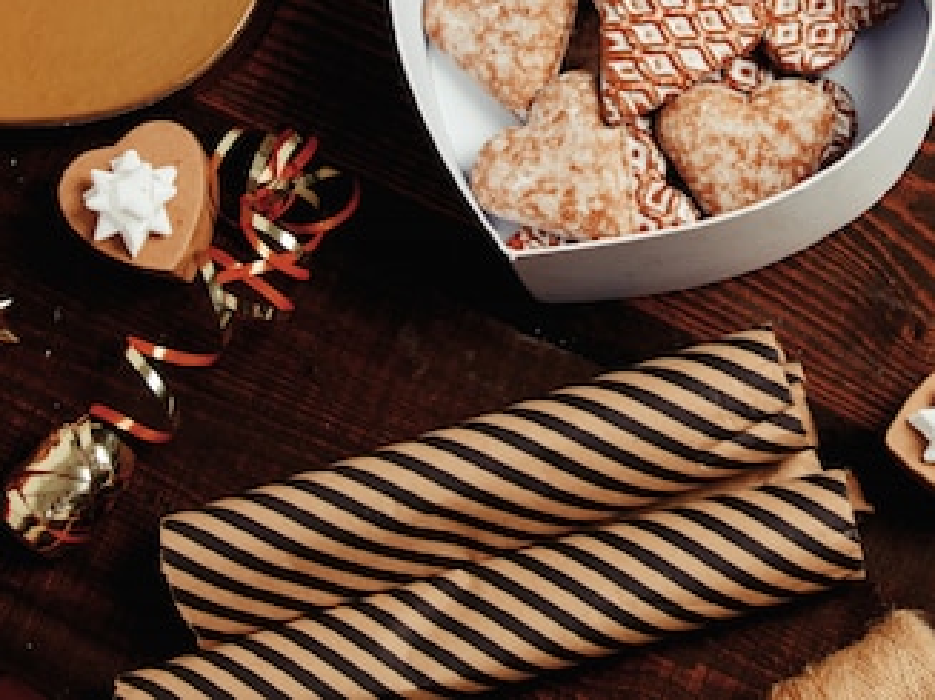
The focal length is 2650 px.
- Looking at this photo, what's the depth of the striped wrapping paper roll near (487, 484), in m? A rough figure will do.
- Roughly 1.04 metres.
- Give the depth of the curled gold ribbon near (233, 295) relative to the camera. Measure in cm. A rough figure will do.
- The depth is 111 centimetres.
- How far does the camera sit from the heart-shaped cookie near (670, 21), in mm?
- Its depth is about 1076 millimetres.
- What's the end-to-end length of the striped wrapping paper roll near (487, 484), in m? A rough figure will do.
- 0.26 metres or so.
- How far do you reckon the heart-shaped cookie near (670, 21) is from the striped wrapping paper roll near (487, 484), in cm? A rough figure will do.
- It's about 20 centimetres.
